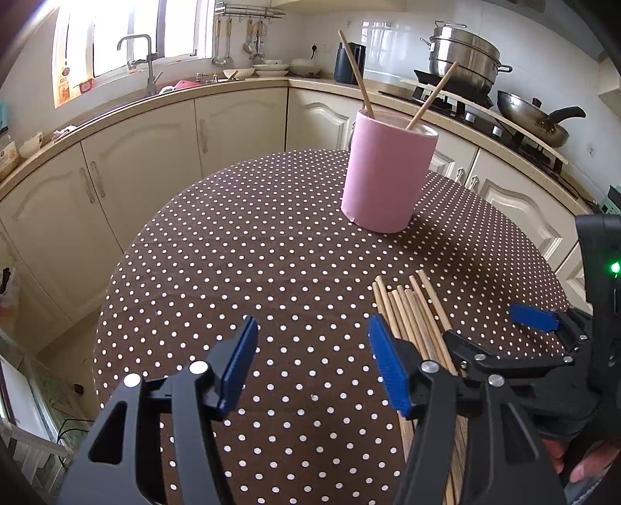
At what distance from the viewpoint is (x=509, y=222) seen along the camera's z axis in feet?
1.023

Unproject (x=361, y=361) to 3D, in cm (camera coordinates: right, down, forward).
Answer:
(3.3, 6.8, 14.7)

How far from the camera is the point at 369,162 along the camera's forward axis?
200mm

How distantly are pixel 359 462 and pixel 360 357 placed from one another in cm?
7.2

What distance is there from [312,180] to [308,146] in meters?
0.787

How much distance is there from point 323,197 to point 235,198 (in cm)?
10.6

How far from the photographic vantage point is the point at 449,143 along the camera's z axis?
56.0cm

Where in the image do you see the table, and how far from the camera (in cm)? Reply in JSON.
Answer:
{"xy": [241, 248], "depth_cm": 20.8}

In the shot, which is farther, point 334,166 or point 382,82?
point 382,82

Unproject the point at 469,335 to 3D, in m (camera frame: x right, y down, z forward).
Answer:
(0.132, 0.064, 0.162)

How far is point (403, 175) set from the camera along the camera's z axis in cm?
19.6

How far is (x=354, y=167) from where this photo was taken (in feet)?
0.718

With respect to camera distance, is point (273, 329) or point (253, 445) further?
point (273, 329)

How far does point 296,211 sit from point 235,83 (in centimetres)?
81.0

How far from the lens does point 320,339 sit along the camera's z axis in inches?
6.17

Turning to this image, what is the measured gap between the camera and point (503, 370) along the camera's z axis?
95 millimetres

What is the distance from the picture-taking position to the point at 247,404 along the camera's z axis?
0.393ft

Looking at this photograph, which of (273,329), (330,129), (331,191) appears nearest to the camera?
(273,329)
